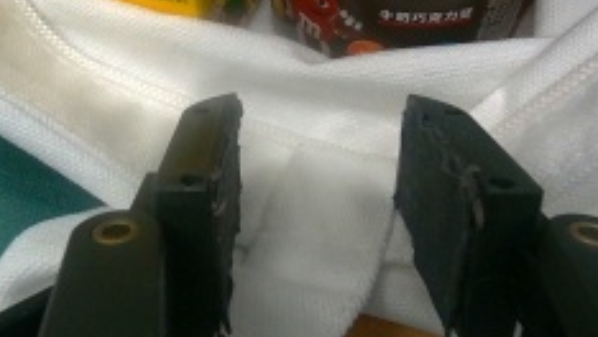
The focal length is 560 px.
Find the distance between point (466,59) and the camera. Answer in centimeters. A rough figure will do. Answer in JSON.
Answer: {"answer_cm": 12}
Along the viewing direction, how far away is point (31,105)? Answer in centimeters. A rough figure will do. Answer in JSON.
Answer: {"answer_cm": 9}
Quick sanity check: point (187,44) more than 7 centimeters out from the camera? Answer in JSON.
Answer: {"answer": true}
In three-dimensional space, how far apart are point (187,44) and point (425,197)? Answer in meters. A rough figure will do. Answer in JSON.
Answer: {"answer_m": 0.06}
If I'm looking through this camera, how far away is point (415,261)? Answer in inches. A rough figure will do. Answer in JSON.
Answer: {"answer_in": 3}
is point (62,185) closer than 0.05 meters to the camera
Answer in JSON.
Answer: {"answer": false}
